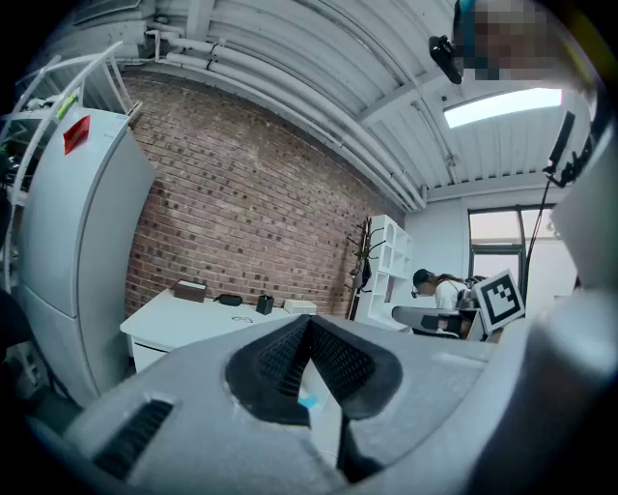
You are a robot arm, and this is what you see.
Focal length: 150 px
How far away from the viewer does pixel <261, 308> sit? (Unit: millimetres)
965 mm.

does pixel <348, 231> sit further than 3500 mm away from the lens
No.

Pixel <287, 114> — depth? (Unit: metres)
1.218 m.

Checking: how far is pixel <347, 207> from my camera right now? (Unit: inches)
66.6 in.

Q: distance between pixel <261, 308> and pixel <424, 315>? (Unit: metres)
1.014 m.

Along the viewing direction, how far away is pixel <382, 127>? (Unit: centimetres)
142.0 cm.

